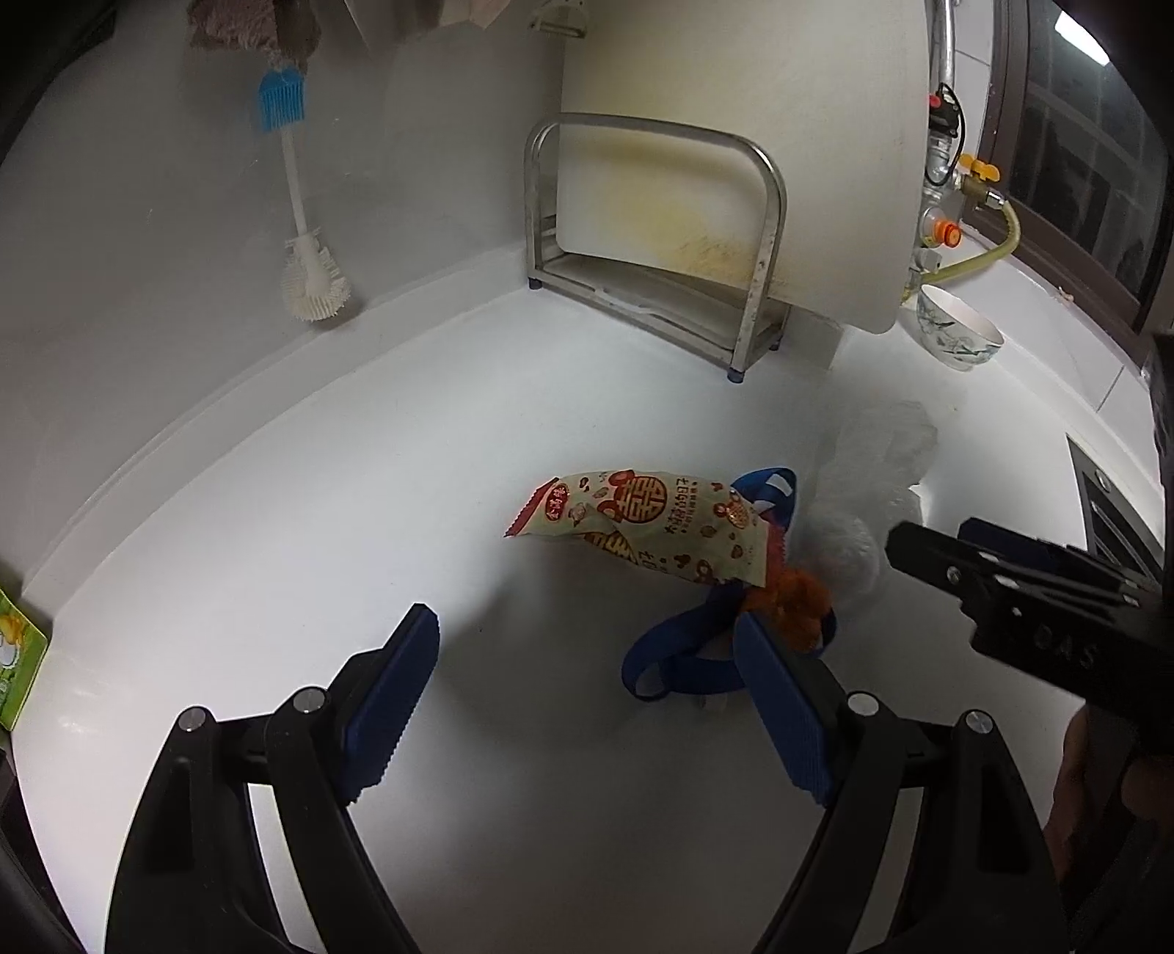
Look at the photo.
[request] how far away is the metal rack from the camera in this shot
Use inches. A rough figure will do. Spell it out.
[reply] Thirteen inches
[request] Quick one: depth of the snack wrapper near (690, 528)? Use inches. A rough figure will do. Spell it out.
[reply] Seven inches
